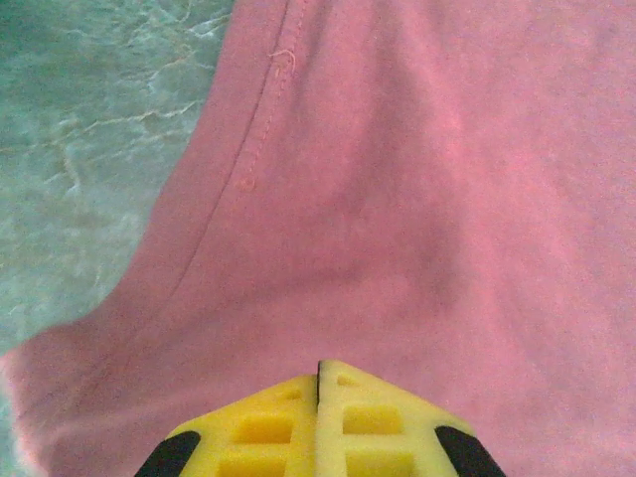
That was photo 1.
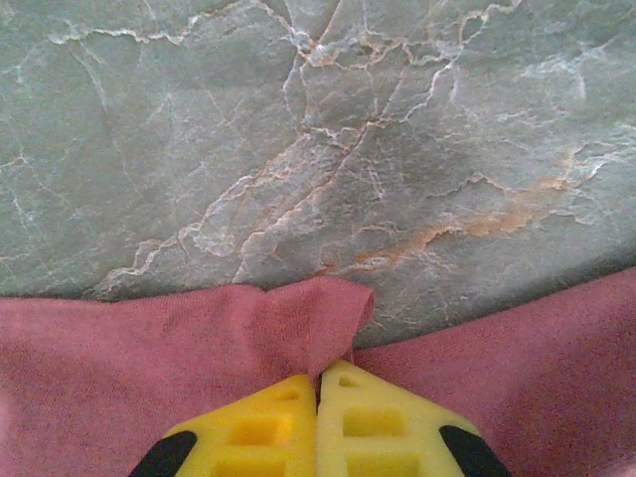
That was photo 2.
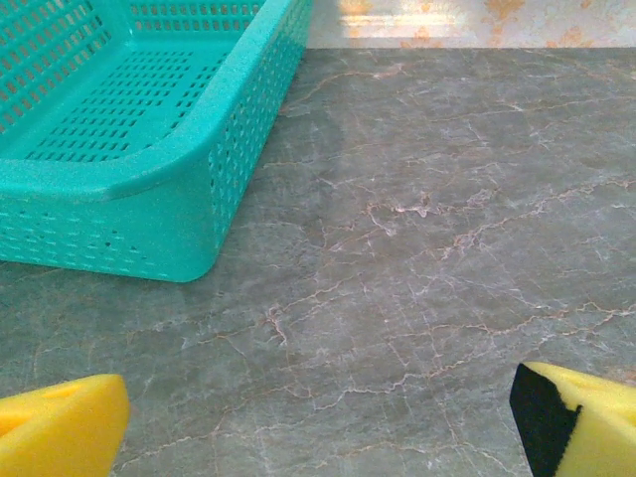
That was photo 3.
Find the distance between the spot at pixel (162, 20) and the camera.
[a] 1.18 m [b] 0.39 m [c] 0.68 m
b
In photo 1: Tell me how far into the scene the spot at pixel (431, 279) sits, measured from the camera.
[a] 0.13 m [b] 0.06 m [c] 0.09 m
a
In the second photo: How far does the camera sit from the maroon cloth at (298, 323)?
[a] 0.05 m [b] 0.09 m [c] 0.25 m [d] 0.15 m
b
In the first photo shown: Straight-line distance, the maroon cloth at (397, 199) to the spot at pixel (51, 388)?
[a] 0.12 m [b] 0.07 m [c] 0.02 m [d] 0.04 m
a
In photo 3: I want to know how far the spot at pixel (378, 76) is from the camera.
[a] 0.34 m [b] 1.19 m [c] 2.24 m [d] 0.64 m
a
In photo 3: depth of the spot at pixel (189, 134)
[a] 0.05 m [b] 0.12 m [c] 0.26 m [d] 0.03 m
b
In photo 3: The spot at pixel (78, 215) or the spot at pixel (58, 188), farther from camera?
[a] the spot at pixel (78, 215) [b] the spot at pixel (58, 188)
a
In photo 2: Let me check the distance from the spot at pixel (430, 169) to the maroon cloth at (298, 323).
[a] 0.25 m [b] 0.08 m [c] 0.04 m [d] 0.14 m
c
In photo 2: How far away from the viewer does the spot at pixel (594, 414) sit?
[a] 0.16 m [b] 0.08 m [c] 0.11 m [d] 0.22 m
b
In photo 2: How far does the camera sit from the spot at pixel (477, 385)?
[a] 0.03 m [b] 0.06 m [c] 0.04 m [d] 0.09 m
d
